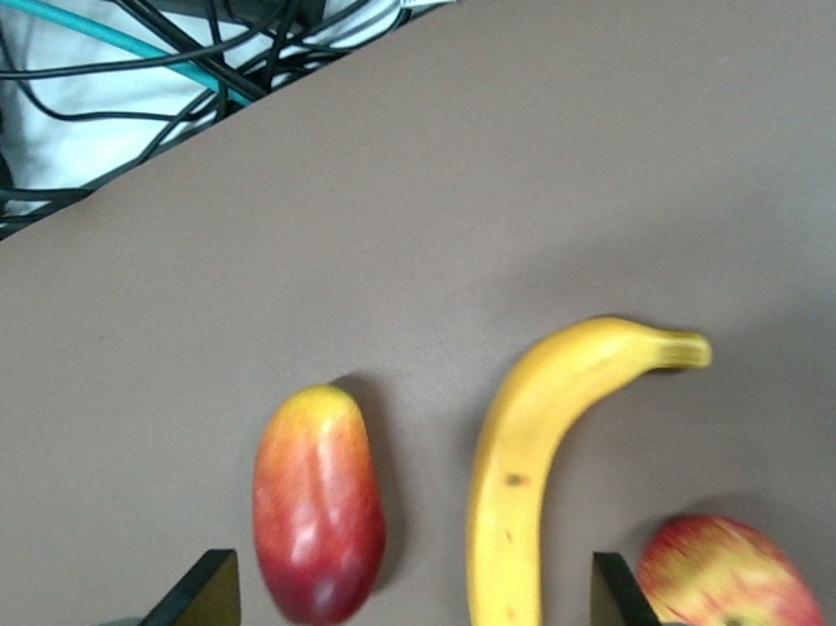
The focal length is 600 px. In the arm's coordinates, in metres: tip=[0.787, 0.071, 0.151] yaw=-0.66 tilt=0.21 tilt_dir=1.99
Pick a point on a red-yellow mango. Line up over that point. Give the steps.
Red-yellow mango: at (319, 506)
Spot straight below the gripper: (474, 492)
Error right in the image ~ -0.073 m
Error up in the image ~ -0.006 m
Image right, in the arm's axes = (cos(yaw), sin(yaw)) = (cos(-0.66), sin(-0.66)) = (0.790, -0.613)
Image up, in the arm's axes = (-sin(yaw), cos(yaw)) = (0.613, 0.790)
Move = error right * image right + error up * image up = -0.073 * (0.790, -0.613) + (-0.006) * (0.613, 0.790) = (-0.061, 0.040) m
Goal = tip + move = (0.787, 0.071) + (-0.061, 0.040) = (0.726, 0.111) m
Length of the move = sqrt((-0.061)**2 + 0.040**2) = 0.073 m
Lined up before the move (within 0.02 m)? 0.073 >= 0.02, so no
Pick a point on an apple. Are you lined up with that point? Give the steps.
Apple: at (732, 599)
Spot straight below the gripper: (474, 492)
Error right in the image ~ 0.106 m
Error up in the image ~ -0.035 m
Image right, in the arm's axes = (cos(yaw), sin(yaw)) = (cos(-0.66), sin(-0.66)) = (0.790, -0.613)
Image up, in the arm's axes = (-sin(yaw), cos(yaw)) = (0.613, 0.790)
Move = error right * image right + error up * image up = 0.106 * (0.790, -0.613) + (-0.035) * (0.613, 0.790) = (0.062, -0.093) m
Goal = tip + move = (0.787, 0.071) + (0.062, -0.093) = (0.849, -0.022) m
Length of the move = sqrt(0.062**2 + (-0.093)**2) = 0.112 m
Lined up (within 0.02 m)? 0.112 >= 0.02, so no
